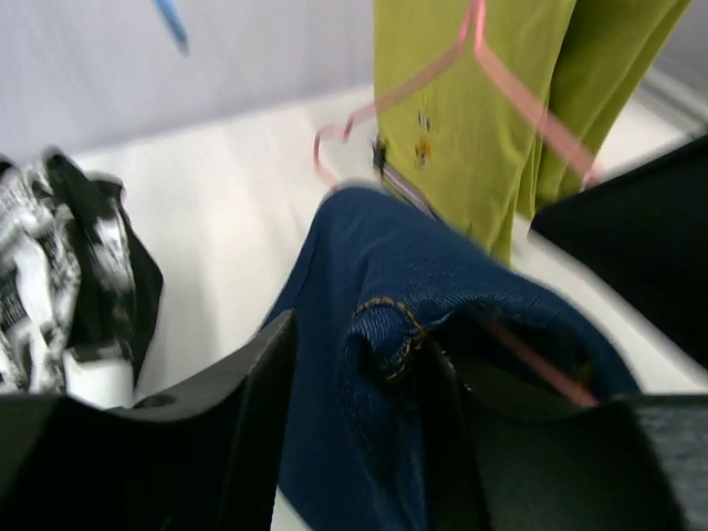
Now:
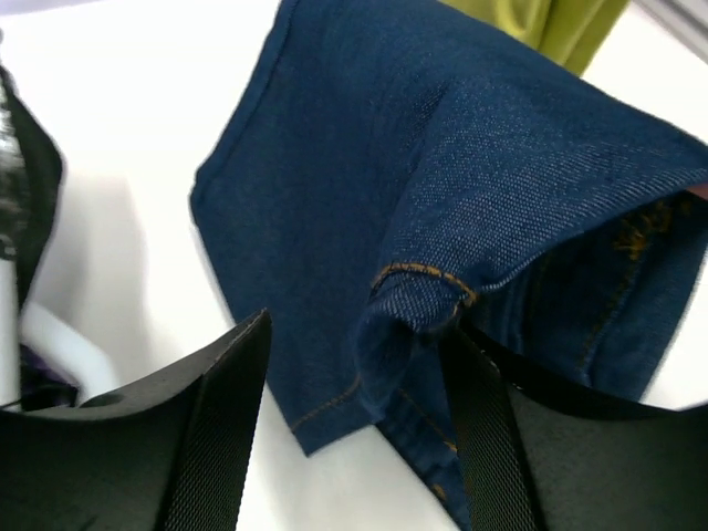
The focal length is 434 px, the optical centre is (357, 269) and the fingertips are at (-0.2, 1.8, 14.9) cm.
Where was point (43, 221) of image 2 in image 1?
[147, 327]
